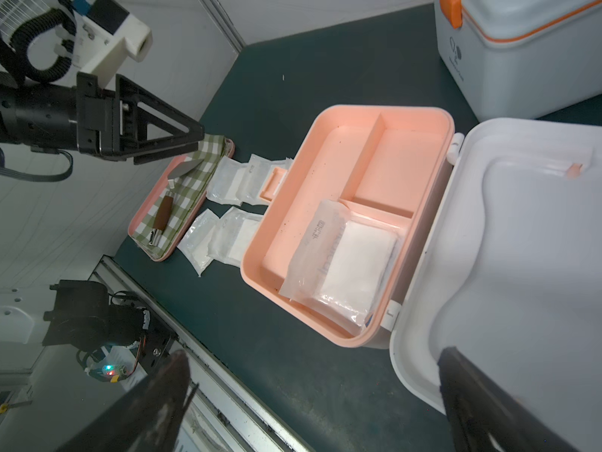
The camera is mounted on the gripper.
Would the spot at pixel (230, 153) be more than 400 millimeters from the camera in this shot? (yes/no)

Yes

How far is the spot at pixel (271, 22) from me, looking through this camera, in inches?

It's about 27.7 inches away.

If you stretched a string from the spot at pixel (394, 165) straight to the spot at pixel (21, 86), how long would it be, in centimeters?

It comes to 35.3 centimeters.

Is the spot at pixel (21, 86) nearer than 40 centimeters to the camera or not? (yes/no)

Yes

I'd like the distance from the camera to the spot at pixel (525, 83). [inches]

It's 10.4 inches away.

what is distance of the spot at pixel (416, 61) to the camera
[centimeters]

44.1 centimeters or so.

